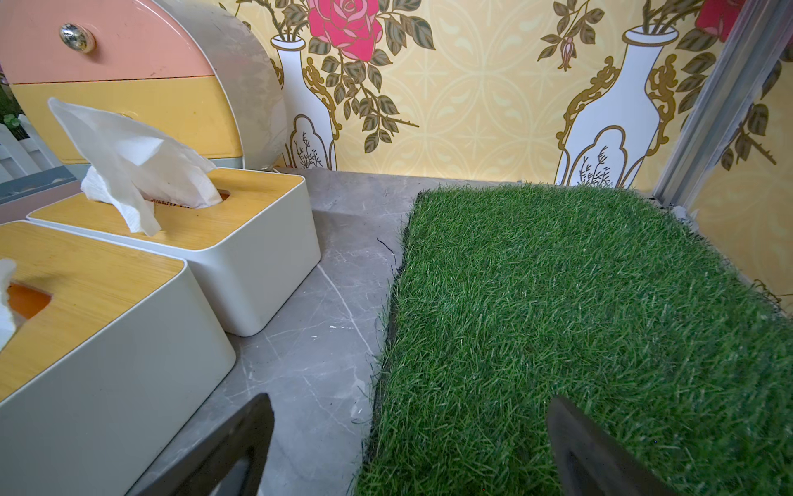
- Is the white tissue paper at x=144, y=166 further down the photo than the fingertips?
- No
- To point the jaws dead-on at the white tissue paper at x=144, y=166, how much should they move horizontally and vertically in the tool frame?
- Left: 19.3 centimeters and up: 4.7 centimeters
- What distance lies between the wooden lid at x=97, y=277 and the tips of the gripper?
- 21.9 centimeters
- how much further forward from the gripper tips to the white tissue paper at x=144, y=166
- 14.3 centimeters
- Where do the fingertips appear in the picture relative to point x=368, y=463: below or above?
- Above
